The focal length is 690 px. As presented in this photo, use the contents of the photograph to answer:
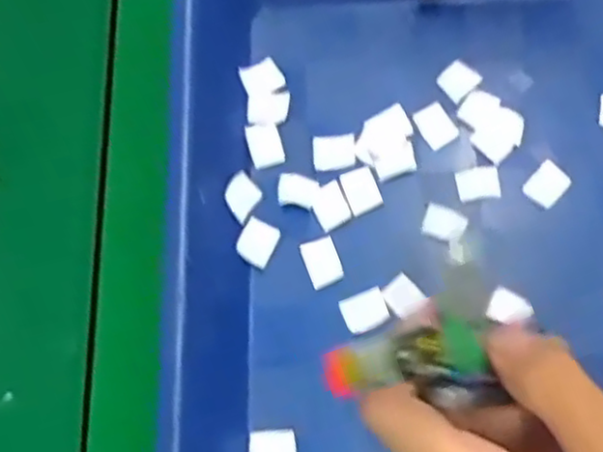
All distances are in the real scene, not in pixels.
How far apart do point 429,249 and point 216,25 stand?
158 millimetres

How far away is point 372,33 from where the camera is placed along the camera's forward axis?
0.365 metres

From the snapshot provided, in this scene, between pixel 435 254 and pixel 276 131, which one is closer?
pixel 435 254

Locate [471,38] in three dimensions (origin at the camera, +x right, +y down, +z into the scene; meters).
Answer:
(0.087, -0.095, 0.354)

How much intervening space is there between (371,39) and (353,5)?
0.020 m

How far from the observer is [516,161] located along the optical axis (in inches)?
12.80

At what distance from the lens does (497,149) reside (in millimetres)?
328

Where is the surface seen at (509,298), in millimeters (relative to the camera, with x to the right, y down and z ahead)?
(96, 33, 307)

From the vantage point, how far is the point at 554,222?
12.23 inches

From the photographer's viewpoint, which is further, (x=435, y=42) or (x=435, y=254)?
(x=435, y=42)

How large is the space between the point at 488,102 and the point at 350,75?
7.2cm

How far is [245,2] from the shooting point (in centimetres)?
36.6

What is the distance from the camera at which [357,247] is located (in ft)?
1.066

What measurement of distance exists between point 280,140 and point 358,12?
0.081m

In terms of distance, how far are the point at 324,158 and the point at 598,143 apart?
0.436ft

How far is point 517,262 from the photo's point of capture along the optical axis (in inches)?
12.27

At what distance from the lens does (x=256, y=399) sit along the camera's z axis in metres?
0.313

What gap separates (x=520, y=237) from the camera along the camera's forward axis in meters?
0.314

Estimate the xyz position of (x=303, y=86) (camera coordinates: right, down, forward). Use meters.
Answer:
(0.003, -0.070, 0.360)

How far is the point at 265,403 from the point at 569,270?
15.3 cm
